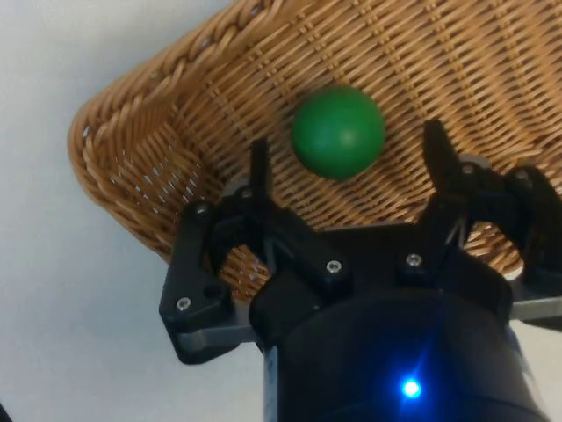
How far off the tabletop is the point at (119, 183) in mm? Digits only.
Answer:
59
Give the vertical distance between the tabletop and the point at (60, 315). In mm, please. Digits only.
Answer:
0
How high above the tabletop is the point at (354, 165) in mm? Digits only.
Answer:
59
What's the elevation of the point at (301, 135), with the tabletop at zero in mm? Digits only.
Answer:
52
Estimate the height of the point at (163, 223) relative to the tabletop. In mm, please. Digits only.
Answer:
59
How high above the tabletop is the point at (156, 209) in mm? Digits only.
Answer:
54
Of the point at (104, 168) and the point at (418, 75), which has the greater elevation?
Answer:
point at (104, 168)
